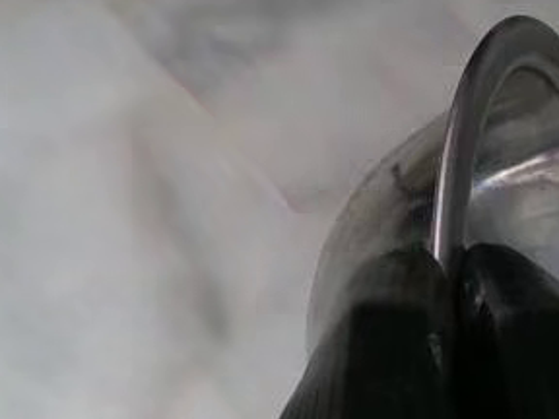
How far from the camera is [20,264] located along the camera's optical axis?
2.700ft

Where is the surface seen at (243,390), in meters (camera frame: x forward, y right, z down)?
(0.743, -0.032, 0.169)

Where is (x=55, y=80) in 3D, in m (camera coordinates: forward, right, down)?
(0.858, -0.229, -0.134)

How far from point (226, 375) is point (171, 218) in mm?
166

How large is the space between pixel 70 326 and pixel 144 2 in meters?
0.345

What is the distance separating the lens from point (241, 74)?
0.828 metres

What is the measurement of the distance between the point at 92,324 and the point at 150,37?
301 millimetres

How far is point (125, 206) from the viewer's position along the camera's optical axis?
81.7 cm

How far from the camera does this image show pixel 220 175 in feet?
2.649

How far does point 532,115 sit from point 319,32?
669 millimetres

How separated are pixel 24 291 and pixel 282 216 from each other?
265mm

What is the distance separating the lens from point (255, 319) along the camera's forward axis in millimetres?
764

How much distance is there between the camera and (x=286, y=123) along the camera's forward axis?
80.8 centimetres

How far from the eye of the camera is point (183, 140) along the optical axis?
0.822 meters

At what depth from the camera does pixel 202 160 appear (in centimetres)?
81.4

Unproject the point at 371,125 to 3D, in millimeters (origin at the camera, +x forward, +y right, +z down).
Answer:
(792, 93, -85)

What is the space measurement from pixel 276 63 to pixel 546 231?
2.154 feet

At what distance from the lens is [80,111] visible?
846mm
